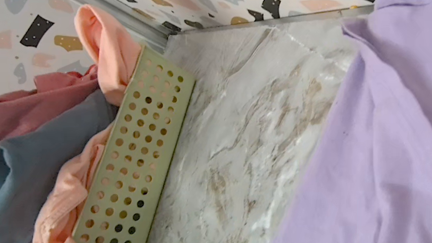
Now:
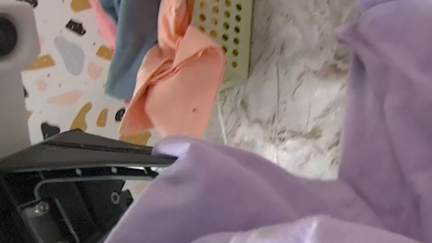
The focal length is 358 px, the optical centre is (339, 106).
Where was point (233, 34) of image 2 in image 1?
[125, 236]
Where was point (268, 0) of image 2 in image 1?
[172, 204]
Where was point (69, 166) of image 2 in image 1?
moved
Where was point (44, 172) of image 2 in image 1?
moved
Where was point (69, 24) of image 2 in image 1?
out of view
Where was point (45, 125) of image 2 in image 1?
out of view
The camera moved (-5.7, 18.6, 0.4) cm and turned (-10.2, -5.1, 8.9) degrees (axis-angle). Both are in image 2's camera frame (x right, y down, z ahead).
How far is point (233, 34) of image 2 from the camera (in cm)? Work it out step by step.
Match in image 1: (125, 236)
Lens distortion: small, but non-square pixels can throw off triangulation
Depth by eye ≈ 45.8 cm
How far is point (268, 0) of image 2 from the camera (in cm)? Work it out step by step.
Match in image 1: (172, 204)
Lens distortion: small, but non-square pixels can throw off triangulation
Depth by eye ≈ 46.0 cm
